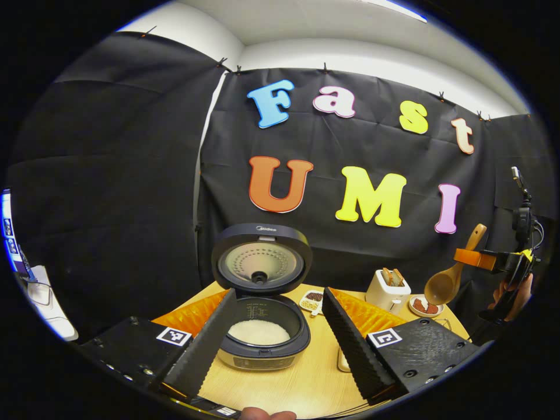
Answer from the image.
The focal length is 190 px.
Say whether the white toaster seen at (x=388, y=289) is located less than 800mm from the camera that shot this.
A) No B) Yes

B)

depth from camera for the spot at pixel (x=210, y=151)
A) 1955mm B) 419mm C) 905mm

C)

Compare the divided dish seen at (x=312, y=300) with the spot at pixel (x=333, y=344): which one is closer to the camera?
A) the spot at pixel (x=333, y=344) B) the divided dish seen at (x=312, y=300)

A)

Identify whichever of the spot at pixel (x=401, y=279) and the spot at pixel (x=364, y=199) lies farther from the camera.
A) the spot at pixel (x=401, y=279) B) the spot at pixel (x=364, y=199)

B)

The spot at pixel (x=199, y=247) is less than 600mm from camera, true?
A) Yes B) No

B)

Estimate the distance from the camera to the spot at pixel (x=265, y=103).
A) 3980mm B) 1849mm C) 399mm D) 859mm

D)

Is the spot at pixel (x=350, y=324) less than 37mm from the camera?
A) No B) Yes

A)

